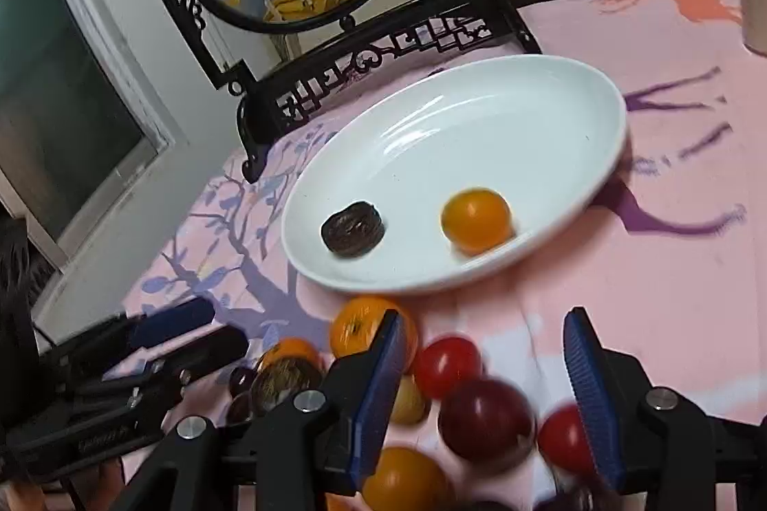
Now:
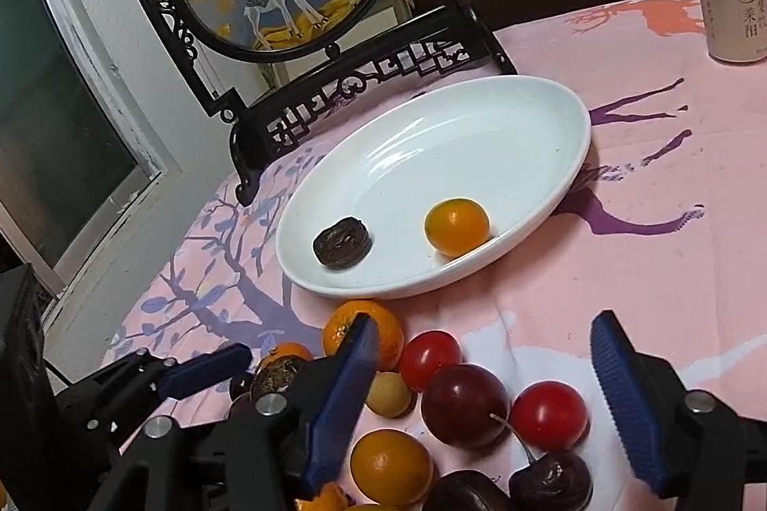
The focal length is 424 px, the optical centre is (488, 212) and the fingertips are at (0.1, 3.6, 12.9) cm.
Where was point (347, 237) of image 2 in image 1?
[358, 224]
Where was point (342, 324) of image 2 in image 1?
[352, 321]
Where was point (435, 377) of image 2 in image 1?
[454, 389]
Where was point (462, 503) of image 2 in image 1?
out of view
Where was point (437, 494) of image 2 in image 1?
out of view
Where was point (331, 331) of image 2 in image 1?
[340, 328]
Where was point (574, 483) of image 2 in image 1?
out of view
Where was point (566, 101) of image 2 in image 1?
[598, 85]
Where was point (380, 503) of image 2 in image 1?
out of view
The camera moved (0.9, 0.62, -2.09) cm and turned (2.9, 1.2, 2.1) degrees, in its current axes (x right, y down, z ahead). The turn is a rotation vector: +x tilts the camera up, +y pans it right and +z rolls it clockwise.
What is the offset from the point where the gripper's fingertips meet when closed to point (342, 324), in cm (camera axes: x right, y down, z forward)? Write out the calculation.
Same point in image 1: (352, 321)
Lens distortion: small
With the camera's turn undone = (352, 321) rotated by (-2.9, -1.2, -2.1) degrees = (345, 350)
Parallax in y = 350 - 324 = 26 px
Pixels from centre = 350 - 212 = 138 px
Depth = (focal length × move down - pixels from centre × move ahead) / parallax = (424 × 0.62 - 138 × (-2.09)) / 26 = (262.88 - (-288.42)) / 26 = 551.3 / 26 = 21.2 cm
Right of the camera ≈ -7.8 cm
Down from the camera ≈ 6.0 cm
From the fingertips = (right, down, depth) - fingertips = (-7.8, 6.0, 21.2) - (0.1, 3.6, 12.9) = (-7.9, 2.4, 8.3) cm
Would the fingertips close on that exact spot? no
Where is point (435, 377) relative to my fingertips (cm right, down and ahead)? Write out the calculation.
Same point in image 1: (454, 389)
Lens distortion: small
With the camera's turn undone = (454, 389) rotated by (-2.9, -1.2, -2.1) degrees = (451, 416)
Parallax in y = 416 - 377 = 39 px
Pixels from centre = 416 - 212 = 204 px
Depth = (focal length × move down - pixels from centre × move ahead) / parallax = (424 × 0.62 - 204 × (-2.09)) / 39 = (262.88 - (-426.36)) / 39 = 689.24 / 39 = 17.7 cm
Right of the camera ≈ -2.3 cm
Down from the camera ≈ 7.3 cm
From the fingertips = (right, down, depth) - fingertips = (-2.3, 7.3, 17.7) - (0.1, 3.6, 12.9) = (-2.4, 3.7, 4.8) cm
Would the fingertips close on that exact spot? no
